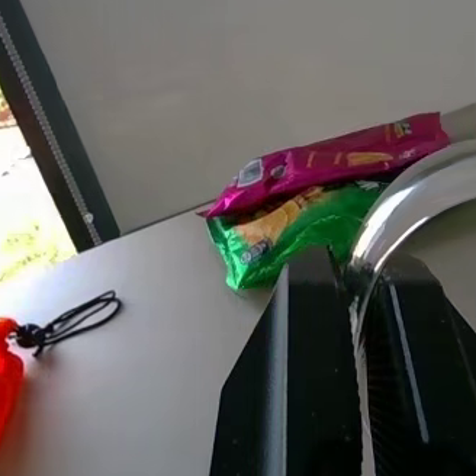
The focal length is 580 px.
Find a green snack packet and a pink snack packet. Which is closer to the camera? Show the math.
Green snack packet: at (254, 244), depth ≈ 38.1 cm
Pink snack packet: at (254, 183), depth ≈ 44.2 cm
Comparison: 38.1 < 44.2
Answer: green snack packet
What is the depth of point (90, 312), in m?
0.399
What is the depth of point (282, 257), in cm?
36.8
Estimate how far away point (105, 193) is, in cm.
63.7
